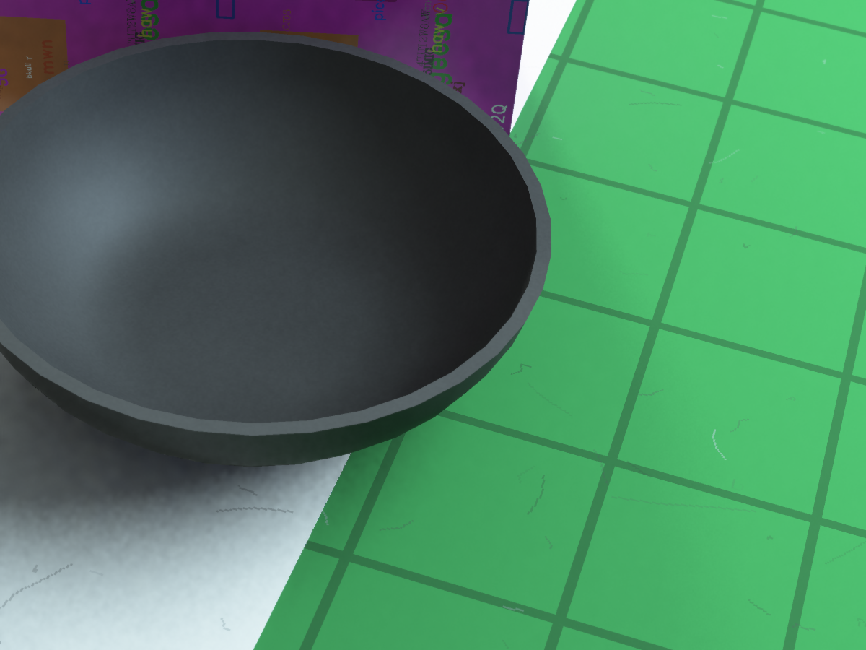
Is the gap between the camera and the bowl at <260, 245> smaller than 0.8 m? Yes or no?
yes

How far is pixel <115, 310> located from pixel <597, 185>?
0.122 m

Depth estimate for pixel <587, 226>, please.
0.451 m

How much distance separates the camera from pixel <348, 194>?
0.436 m

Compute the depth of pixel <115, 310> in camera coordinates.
0.412 m

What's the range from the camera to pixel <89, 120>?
0.423 m

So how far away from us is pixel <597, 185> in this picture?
0.462 m

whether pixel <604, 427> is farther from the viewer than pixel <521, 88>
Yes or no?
no

